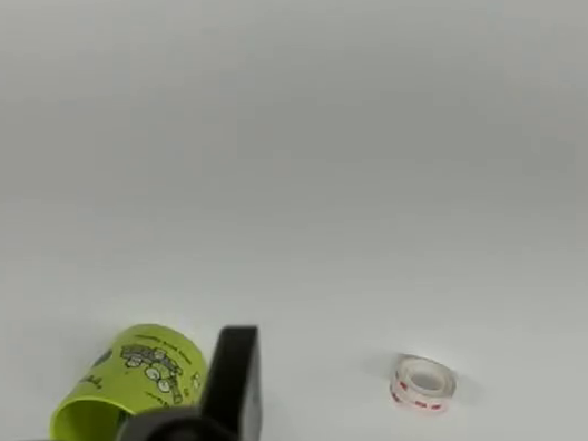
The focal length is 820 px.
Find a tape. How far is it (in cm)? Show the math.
Location: (422, 381)
Edge pixels: (393, 375), (452, 395)
Span in the image = √((452 - 393)² + (395 - 375)²) = 62 px
True span ≈ 4.7 cm
Distance from the camera = focal length · true span / span in the image = 820 · 4.7 / 62 = 62.2 cm
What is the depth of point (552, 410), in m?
0.59
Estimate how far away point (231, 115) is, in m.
0.53
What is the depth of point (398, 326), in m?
0.58
